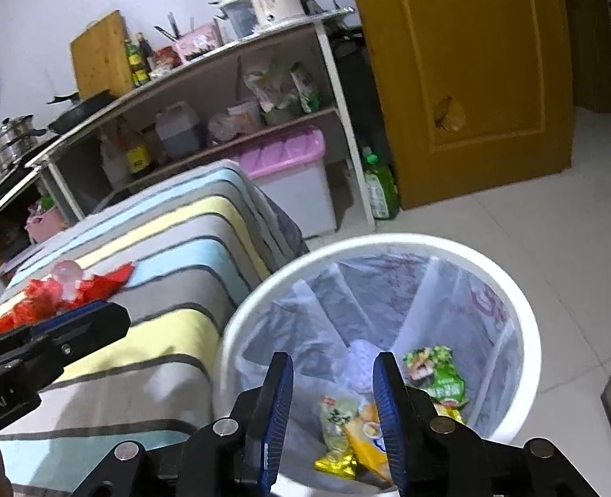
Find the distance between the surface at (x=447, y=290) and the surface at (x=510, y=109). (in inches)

41.8 in

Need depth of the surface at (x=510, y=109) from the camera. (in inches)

38.0 in

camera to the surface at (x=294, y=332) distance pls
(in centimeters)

32.7 cm

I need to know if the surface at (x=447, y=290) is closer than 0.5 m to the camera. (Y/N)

Y

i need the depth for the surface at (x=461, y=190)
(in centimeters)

113.4 cm

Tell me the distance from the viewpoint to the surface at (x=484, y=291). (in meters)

0.244 m

